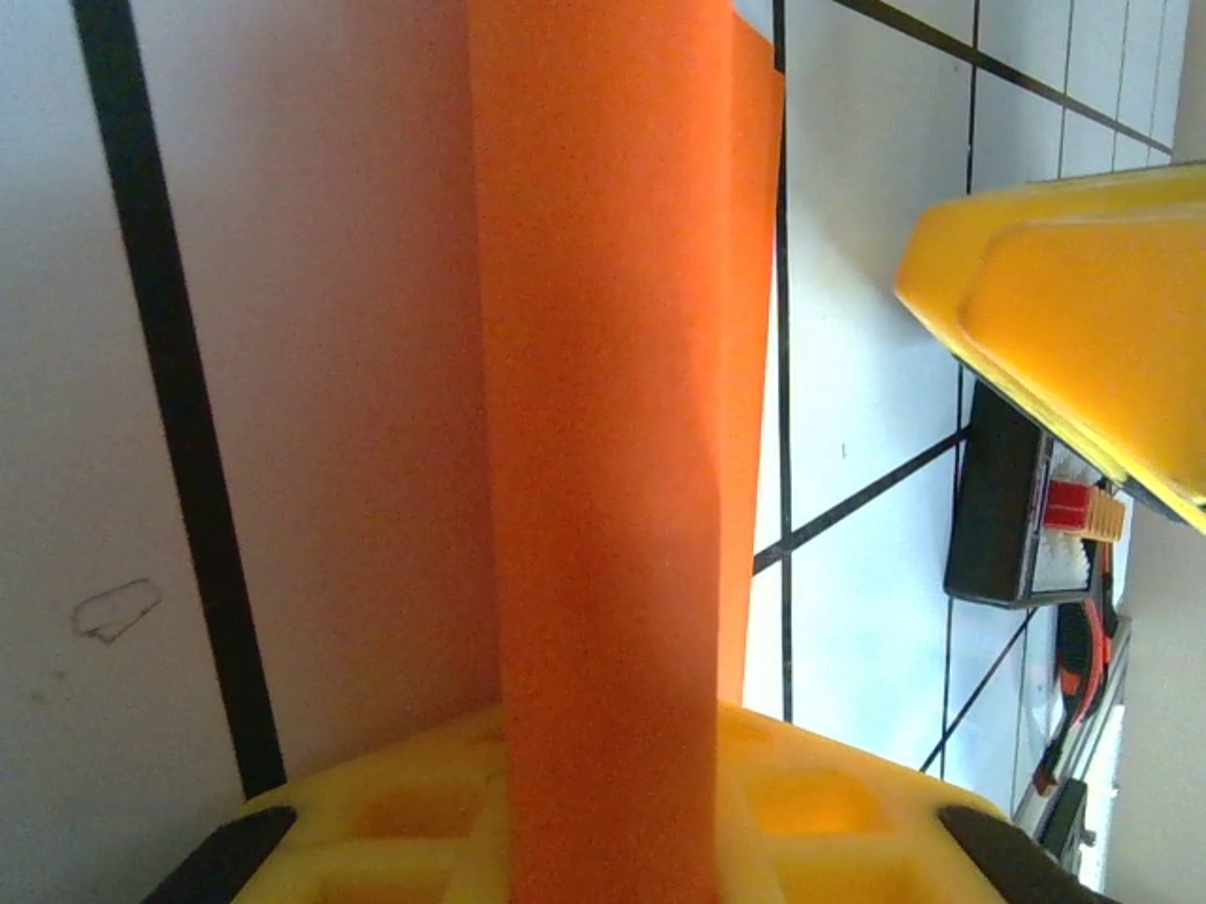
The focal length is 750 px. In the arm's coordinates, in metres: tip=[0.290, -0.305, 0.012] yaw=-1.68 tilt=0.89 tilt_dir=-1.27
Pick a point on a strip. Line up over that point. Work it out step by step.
Strip: at (191, 466)
Where the gripper would land: (556, 703)
Gap right in the picture ≈ -0.043 m
Gap up in the picture ≈ 0.037 m
Picture right, in the arm's axes = (cos(yaw), sin(yaw)) = (cos(-1.68), sin(-1.68)) = (-0.109, -0.994)
Picture up, in the arm's axes = (-sin(yaw), cos(yaw)) = (0.994, -0.109)
Move = gap right × picture right + gap up × picture up = -0.043 × (-0.109, -0.994) + 0.037 × (0.994, -0.109) = (0.041, 0.039) m
Goal = tip + move = (0.290, -0.305) + (0.041, 0.039) = (0.331, -0.266) m
Distance to move = √(0.041² + 0.039²) = 0.057 m
Lined up to begin with (within 0.02 m)? 0.057 ≥ 0.02, so no
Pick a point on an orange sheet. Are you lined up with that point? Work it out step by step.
Orange sheet: at (622, 353)
Where the gripper would land: (556, 703)
Gap right in the picture ≈ -0.031 m (as if seen from straight overhead; perspective puts the point's pixel right of the landing spot)
Gap up in the picture ≈ 0.048 m
Picture right, in the arm's axes = (cos(yaw), sin(yaw)) = (cos(-1.68), sin(-1.68)) = (-0.109, -0.994)
Picture up, in the arm's axes = (-sin(yaw), cos(yaw)) = (0.994, -0.109)
Move = gap right × picture right + gap up × picture up = -0.031 × (-0.109, -0.994) + 0.048 × (0.994, -0.109) = (0.051, 0.026) m
Goal = tip + move = (0.290, -0.305) + (0.051, 0.026) = (0.341, -0.279) m
Distance to move = √(0.051² + 0.026²) = 0.057 m
Lined up (within 0.02 m)? 0.057 ≥ 0.02, so no
